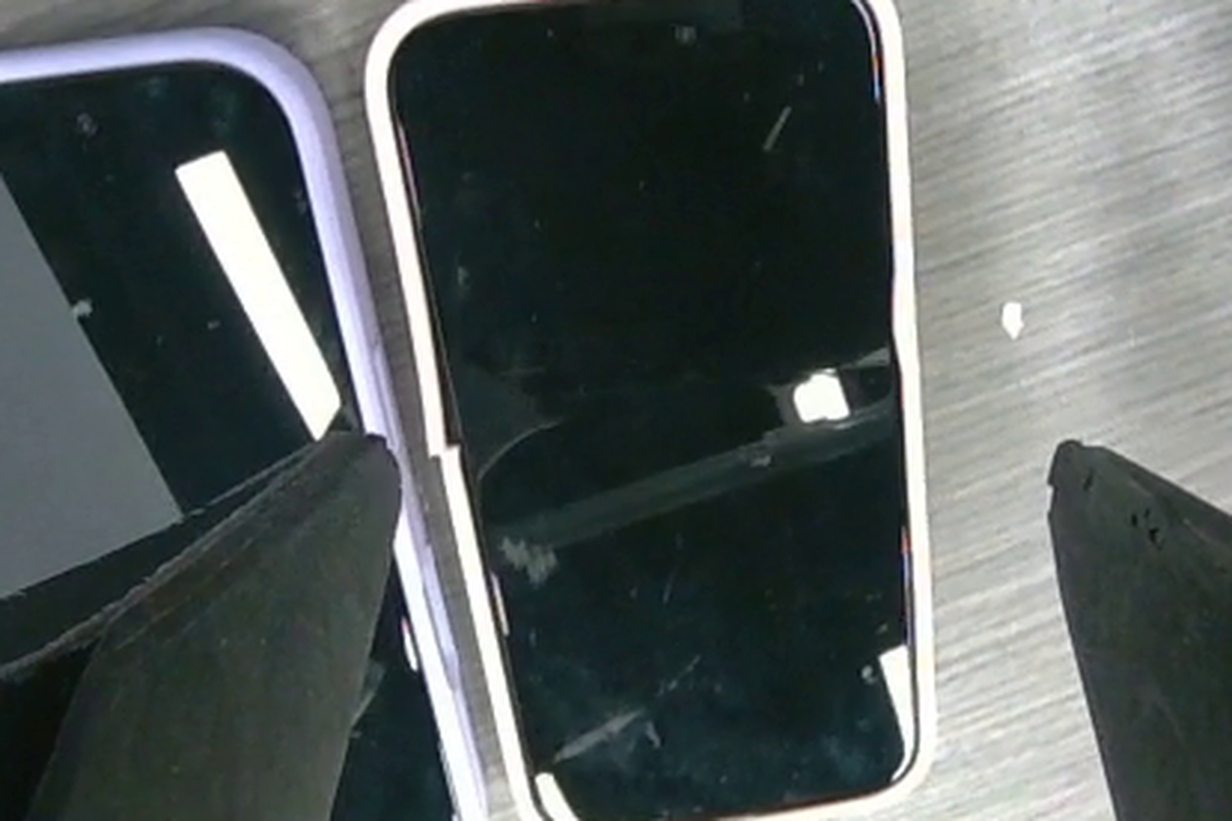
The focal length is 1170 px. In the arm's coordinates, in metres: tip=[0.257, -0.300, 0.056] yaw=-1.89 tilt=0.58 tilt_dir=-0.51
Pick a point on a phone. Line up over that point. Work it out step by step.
Phone: at (659, 385)
Spot straight below the gripper: (696, 376)
Offset right in the image ≈ -0.006 m
Offset up in the image ≈ -0.002 m
Image right, in the arm's axes = (cos(yaw), sin(yaw)) = (cos(-1.89), sin(-1.89)) = (-0.314, -0.949)
Image up, in the arm's axes = (-sin(yaw), cos(yaw)) = (0.949, -0.314)
Move = offset right × image right + offset up × image up = -0.006 × (-0.314, -0.949) + (-0.002) × (0.949, -0.314) = (0.000, 0.006) m
New position = tip + move = (0.257, -0.300) + (0.000, 0.006) = (0.257, -0.294) m
Length of the move = √(0.000² + 0.006²) = 0.006 m
Lined up before the move (within 0.02 m)? 0.006 < 0.02, so yes
